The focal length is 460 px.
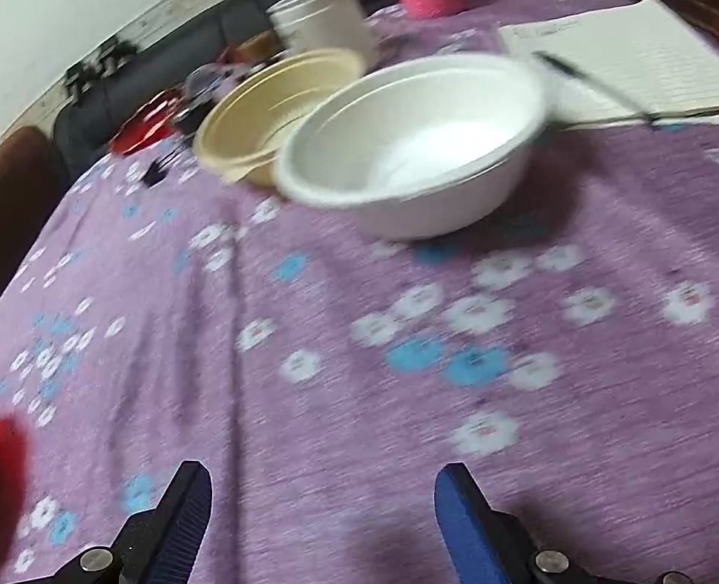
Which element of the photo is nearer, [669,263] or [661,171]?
[669,263]

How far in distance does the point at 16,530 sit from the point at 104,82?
1683mm

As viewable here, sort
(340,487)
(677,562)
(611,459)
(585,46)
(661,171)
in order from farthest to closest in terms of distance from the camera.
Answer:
(585,46)
(661,171)
(340,487)
(611,459)
(677,562)

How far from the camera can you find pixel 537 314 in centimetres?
18.6

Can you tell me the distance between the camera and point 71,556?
0.595 feet

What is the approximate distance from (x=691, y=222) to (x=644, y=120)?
10.1cm

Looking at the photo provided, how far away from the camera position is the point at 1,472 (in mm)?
256

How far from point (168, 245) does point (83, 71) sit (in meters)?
1.631

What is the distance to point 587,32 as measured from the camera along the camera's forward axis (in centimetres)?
32.4

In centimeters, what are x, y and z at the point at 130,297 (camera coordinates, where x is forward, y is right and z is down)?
(33.0, -18.0, 0.1)

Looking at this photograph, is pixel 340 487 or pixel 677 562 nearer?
pixel 677 562

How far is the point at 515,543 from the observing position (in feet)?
0.257

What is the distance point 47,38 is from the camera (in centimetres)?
133.2

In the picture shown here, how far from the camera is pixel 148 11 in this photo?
1.380 m

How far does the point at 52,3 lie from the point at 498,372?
204.6 centimetres

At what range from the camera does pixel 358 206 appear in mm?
199

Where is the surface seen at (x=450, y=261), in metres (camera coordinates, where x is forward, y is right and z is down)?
(0.226, 0.045, -0.016)

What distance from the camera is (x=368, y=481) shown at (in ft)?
0.536

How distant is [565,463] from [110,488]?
0.224 metres

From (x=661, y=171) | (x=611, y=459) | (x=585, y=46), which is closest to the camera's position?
(x=611, y=459)

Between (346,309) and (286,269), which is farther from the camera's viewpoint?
(286,269)

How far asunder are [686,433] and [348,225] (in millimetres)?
212

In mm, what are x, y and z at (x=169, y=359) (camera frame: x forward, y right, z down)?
(254, -113, 39)
